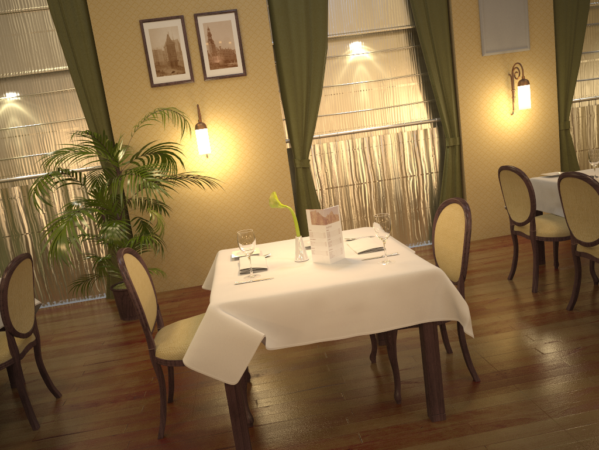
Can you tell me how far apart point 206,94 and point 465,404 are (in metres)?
3.73

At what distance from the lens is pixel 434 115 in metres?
5.59

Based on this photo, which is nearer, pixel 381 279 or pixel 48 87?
pixel 381 279

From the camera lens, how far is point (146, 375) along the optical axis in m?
3.37

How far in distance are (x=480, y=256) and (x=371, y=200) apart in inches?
50.5

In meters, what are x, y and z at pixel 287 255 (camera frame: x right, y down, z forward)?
(-0.07, 0.17, 2.85)

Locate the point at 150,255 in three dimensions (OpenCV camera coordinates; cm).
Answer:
(-150, 31, 524)

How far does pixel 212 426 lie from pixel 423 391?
1.11 metres

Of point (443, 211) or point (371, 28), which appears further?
point (371, 28)

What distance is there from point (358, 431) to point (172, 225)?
3325 millimetres

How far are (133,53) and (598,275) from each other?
448 cm

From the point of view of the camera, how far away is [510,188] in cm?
399

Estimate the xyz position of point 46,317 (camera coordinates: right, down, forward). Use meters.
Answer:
(-2.43, 0.88, 4.98)

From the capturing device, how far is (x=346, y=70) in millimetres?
5406

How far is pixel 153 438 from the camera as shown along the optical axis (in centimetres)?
262

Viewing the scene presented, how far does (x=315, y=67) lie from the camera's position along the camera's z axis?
16.9ft

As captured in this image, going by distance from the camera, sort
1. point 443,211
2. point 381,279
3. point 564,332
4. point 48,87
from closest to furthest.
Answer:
point 381,279 < point 443,211 < point 564,332 < point 48,87

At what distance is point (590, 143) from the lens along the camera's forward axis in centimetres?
581

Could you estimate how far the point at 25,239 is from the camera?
5.24 metres

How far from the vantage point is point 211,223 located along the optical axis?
17.3 feet

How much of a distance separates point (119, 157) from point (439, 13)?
343 cm

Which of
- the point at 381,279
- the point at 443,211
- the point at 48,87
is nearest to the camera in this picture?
the point at 381,279

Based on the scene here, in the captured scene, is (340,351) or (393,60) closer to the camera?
(340,351)
